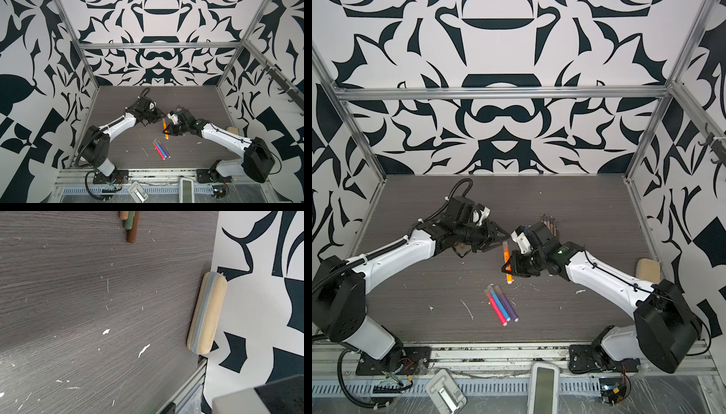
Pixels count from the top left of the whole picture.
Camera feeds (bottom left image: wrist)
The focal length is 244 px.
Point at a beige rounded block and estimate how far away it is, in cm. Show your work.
Pixel: (209, 310)
Endpoints: (193, 309), (219, 316)
Size in the image = √((219 − 193)² + (316 − 309)²) = 27 px
Actual size ≈ 6.0 cm
Distance from the camera = focal length × actual size / size in the image = 244 × 6.0 / 27 = 54.2 cm
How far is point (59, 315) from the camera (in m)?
0.25
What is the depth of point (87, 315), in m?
0.28
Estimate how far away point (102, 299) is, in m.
0.30
